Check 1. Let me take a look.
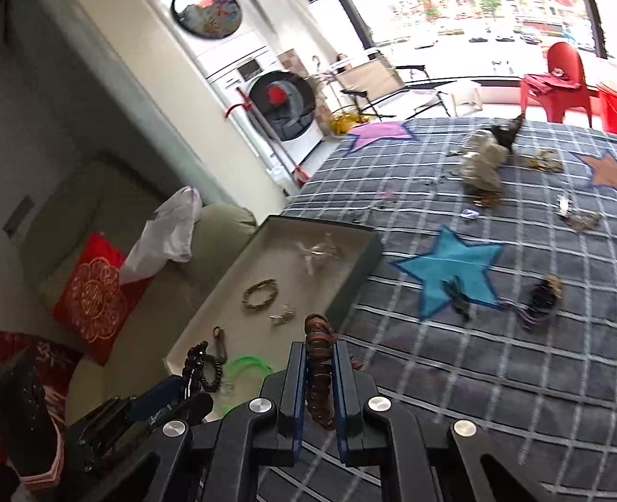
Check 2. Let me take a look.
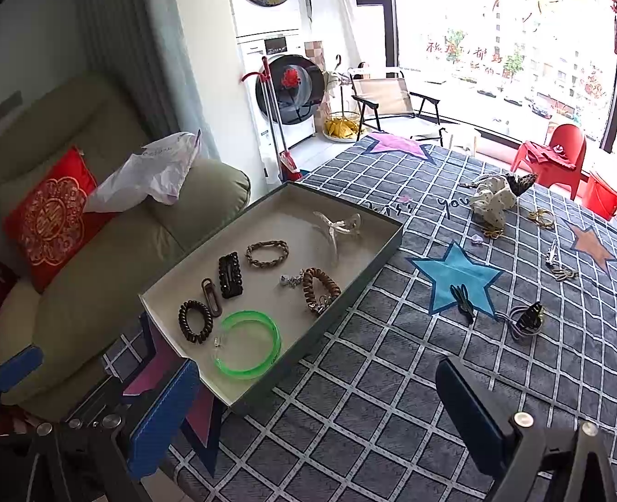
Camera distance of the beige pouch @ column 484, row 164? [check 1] 30.3 cm.
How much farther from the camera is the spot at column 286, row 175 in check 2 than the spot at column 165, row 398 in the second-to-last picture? 126.8 cm.
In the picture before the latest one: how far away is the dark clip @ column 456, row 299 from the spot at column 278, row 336 20.9 cm.
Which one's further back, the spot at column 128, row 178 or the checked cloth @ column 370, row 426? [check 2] The spot at column 128, row 178.
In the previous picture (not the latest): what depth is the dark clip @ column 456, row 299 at 25.3 cm.
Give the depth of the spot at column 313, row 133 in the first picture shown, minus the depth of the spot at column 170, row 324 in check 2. 171.3 cm.
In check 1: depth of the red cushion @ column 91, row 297 80.9 cm.
